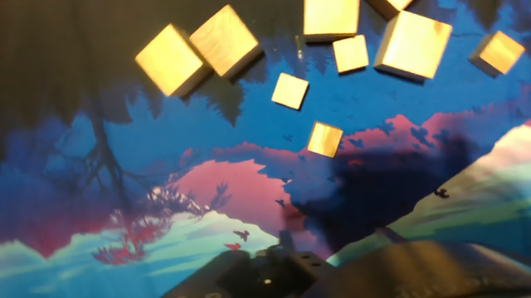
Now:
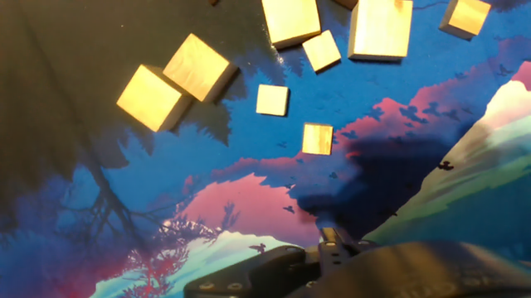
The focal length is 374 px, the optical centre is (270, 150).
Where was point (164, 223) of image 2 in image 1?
[154, 190]
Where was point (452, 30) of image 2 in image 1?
[481, 63]
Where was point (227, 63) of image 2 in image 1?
[256, 43]
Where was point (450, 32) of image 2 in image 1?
[477, 65]
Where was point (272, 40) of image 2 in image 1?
[305, 32]
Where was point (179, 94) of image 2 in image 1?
[200, 64]
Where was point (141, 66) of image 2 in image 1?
[169, 26]
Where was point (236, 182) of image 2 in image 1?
[235, 165]
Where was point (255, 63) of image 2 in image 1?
[281, 51]
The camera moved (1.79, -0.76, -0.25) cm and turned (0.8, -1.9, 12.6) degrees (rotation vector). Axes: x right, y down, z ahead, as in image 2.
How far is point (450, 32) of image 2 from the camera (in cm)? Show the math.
Same point in image 1: (477, 65)
Lens distortion: small
Corrected for the turn = (477, 65) rotated by (-0.8, 1.9, -12.6) degrees = (469, 24)
Disparity in x = 469 - 450 = 19 px
Pixels from centre = 469 - 270 = 199 px
Depth = (focal length * move right - pixels from centre * move ahead) / disparity = (374 * 1.79 - 199 * (-0.25)) / 19 = (669.46 - (-49.75)) / 19 = 719.21 / 19 = 37.9 cm
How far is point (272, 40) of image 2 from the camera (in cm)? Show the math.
Same point in image 1: (305, 32)
Lens distortion: small
Corrected for the turn = (305, 32) rotated by (-0.8, 1.9, -12.6) degrees = (291, 31)
Disparity in x = 291 - 272 = 19 px
Pixels from centre = 291 - 270 = 21 px
Depth = (focal length * move right - pixels from centre * move ahead) / disparity = (374 * 1.79 - 21 * (-0.25)) / 19 = (669.46 - (-5.25)) / 19 = 674.71 / 19 = 35.5 cm
